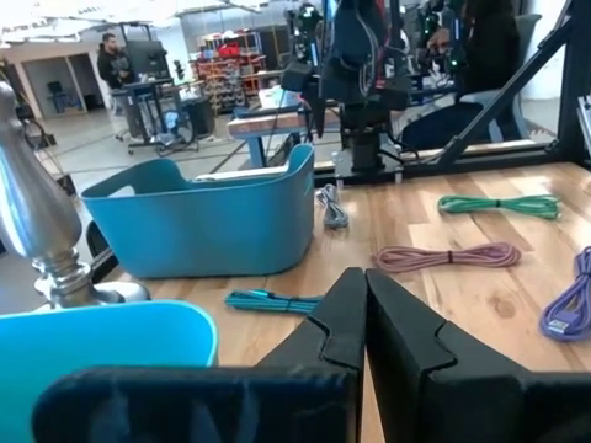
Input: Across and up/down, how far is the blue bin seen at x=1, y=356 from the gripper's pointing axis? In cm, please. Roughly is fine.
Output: 21 centimeters left and 10 centimeters down
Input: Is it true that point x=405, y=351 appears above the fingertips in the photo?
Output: no
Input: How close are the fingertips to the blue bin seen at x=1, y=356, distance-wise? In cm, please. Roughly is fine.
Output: 25 centimeters
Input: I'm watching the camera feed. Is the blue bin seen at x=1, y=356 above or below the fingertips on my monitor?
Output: below
